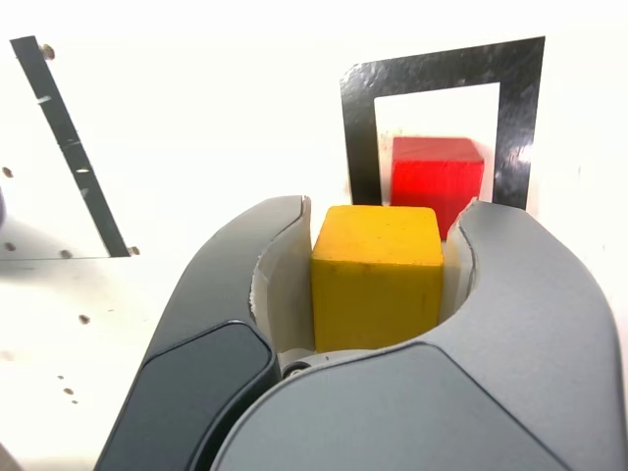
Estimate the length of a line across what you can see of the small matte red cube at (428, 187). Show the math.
True span ~ 3.9 cm
Endpoints: (390, 186), (479, 190)
Apparent span = sqrt((479 - 390)**2 + (190 - 186)**2) = 89 px
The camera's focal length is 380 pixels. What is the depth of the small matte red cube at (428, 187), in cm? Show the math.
Distance from the camera = focal length * true span / apparent span = 380 * 3.9 / 89 = 16.7 cm
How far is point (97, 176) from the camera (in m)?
0.26
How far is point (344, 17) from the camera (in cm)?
18.5
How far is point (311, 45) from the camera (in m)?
0.19
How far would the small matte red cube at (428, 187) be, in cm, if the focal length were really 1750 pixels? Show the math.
Distance from the camera = focal length * true span / apparent span = 1750 * 3.9 / 89 = 76.7 cm
